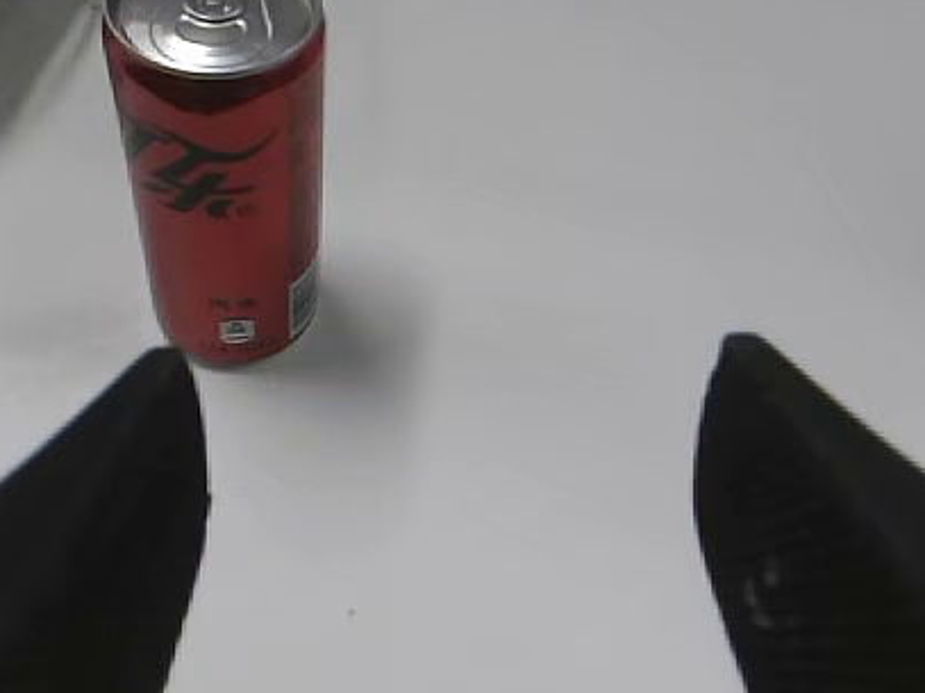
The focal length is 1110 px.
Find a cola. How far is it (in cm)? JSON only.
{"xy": [217, 148], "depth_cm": 29.0}
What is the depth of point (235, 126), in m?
0.28
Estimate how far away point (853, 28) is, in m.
0.53
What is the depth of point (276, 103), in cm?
28.4
